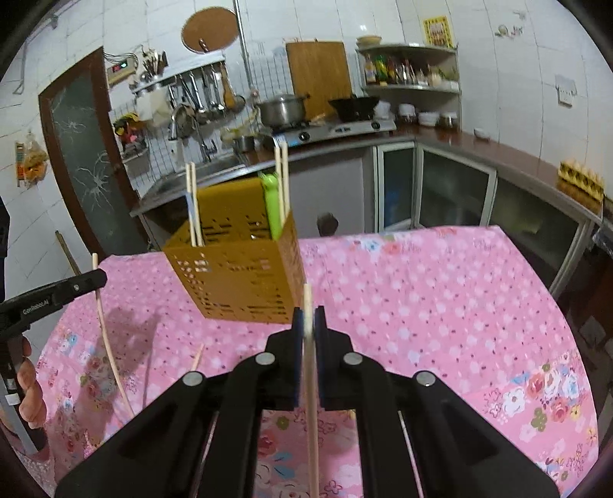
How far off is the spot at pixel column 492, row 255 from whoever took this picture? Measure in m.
~0.317 meters.
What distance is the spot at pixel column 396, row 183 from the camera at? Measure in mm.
~1276 millimeters.
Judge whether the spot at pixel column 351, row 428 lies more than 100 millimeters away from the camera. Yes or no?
Yes.
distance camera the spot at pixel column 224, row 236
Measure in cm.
~31.6 centimeters.
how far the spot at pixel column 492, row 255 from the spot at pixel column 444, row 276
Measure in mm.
~120 millimeters.
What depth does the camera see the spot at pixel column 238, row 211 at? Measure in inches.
~11.5 inches.
